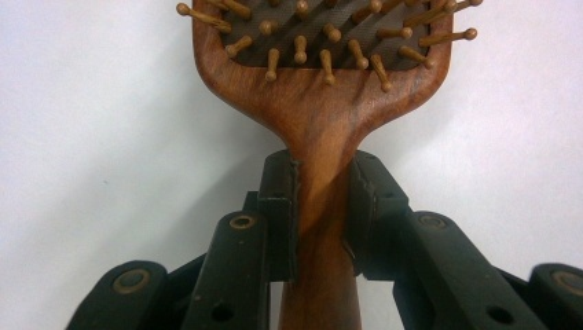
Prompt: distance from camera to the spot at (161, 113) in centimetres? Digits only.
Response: 14.5

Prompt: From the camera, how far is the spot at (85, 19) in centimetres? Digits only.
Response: 15.2

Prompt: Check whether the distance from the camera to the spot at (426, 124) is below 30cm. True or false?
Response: true

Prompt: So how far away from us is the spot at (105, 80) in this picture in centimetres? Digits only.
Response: 14.8

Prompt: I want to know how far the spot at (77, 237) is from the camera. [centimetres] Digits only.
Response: 14.1

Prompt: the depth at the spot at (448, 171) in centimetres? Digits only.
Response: 13.6

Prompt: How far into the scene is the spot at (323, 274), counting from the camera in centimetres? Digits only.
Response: 8.4

